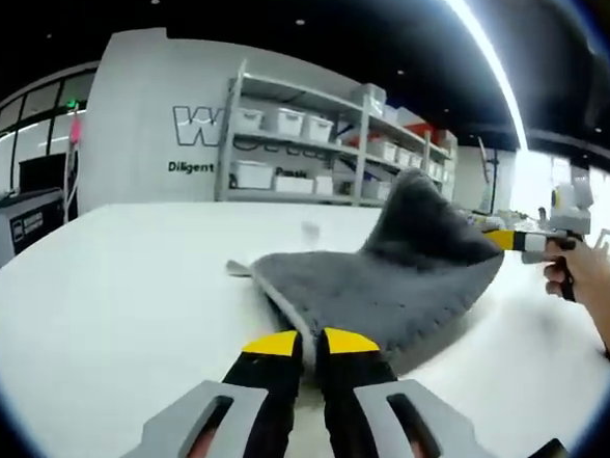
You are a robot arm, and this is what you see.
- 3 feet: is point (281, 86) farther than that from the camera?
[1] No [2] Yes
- 2
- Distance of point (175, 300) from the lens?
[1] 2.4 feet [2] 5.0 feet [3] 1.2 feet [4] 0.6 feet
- 4
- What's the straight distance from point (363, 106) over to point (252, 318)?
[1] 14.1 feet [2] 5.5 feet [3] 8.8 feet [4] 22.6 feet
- 3
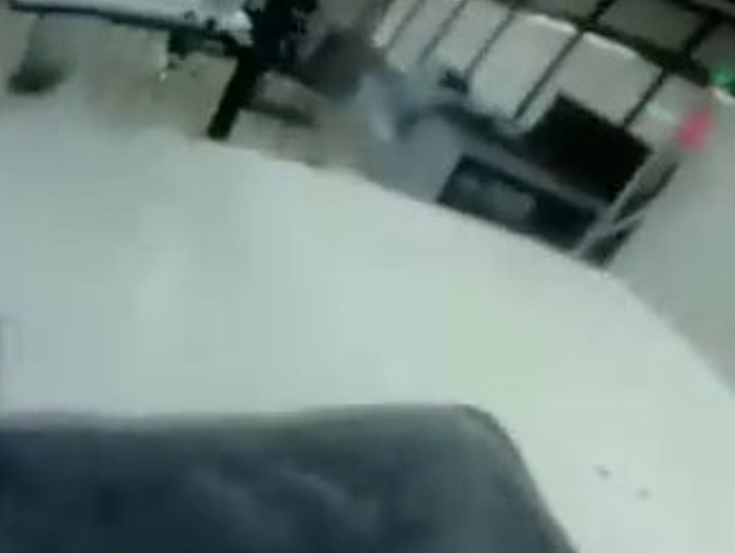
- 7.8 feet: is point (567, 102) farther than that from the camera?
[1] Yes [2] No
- 1
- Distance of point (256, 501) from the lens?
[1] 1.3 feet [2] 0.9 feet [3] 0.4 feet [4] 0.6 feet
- 4
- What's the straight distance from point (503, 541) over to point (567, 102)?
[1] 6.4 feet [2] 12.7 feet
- 2
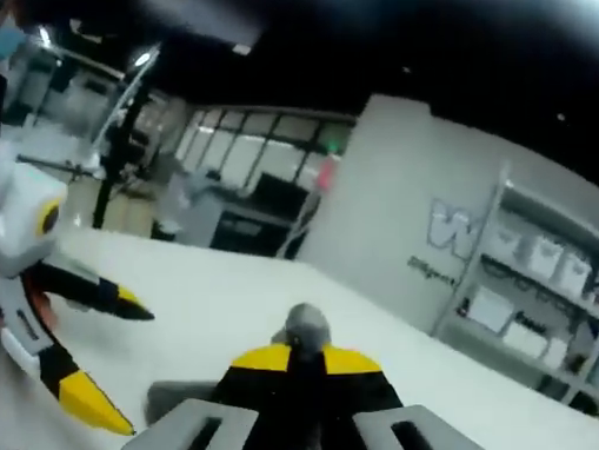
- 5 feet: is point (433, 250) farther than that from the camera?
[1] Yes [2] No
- 1
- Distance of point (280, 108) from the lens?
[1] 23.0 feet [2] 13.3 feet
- 2
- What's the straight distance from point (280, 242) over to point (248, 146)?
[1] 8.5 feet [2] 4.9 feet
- 1
